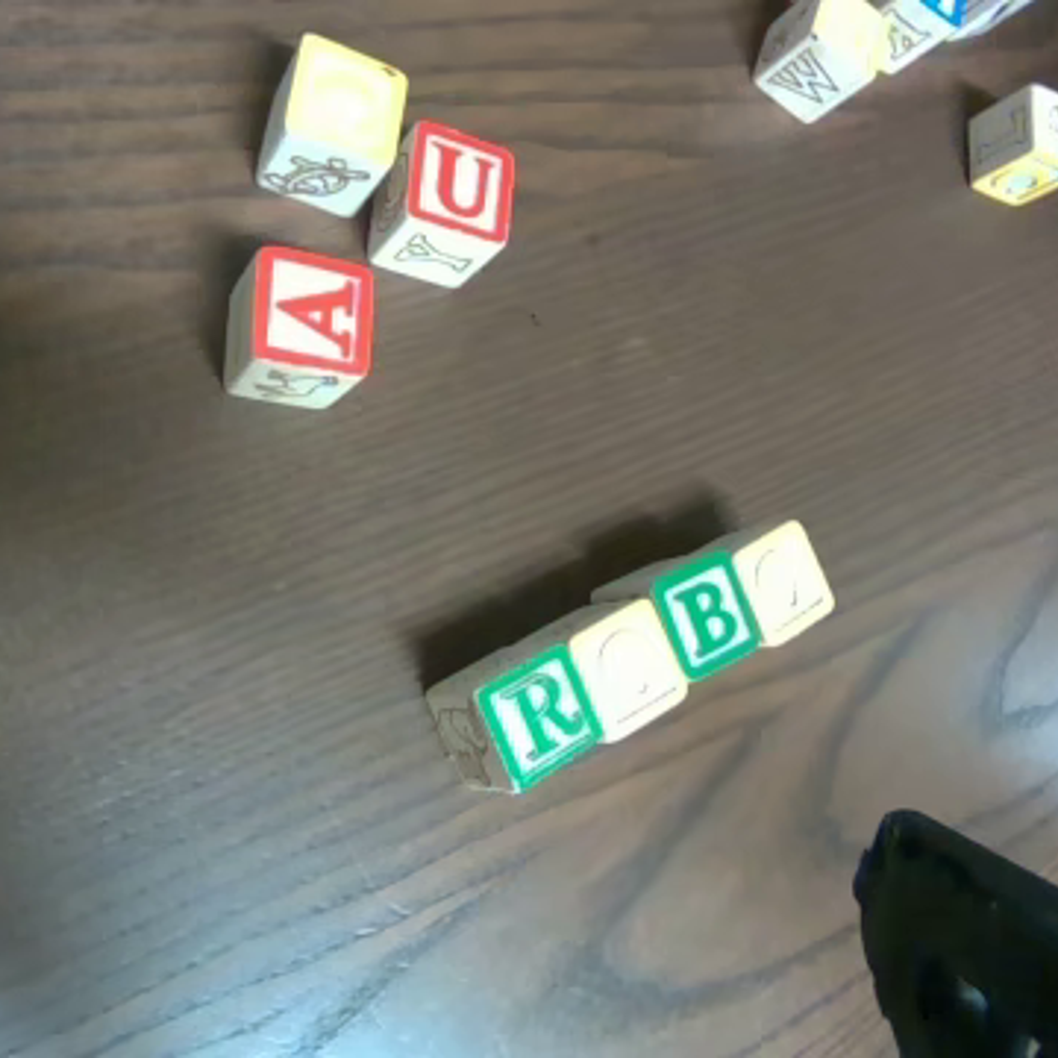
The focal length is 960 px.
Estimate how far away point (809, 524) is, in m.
0.327
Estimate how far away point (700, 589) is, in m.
0.266
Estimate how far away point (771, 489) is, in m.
0.323
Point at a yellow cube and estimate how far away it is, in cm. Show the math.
Location: (1027, 130)
Endpoints: (1028, 89), (1028, 201)
Size in pixels = 201 - 89 = 112 px
True size ≈ 4.3 cm
Distance from the camera = focal length × true size / size in pixels = 960 × 4.3 / 112 = 36.9 cm
